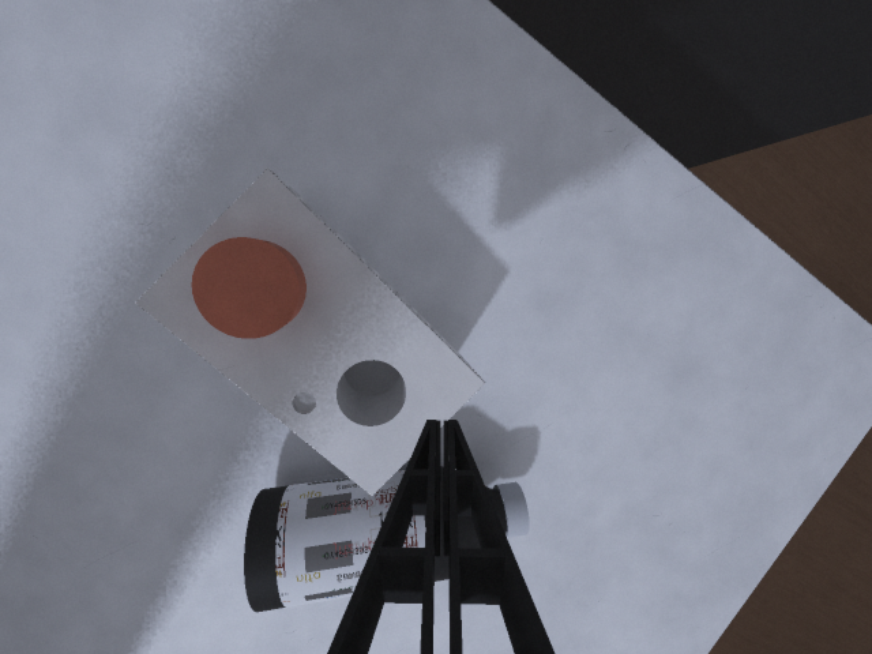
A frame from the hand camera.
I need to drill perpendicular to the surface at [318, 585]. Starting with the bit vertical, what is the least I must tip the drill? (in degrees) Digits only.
8
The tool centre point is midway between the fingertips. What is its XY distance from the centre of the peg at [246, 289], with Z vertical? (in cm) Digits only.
8.7
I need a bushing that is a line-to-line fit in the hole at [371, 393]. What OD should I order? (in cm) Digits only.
3.2
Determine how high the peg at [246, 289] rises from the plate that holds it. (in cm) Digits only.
1.6
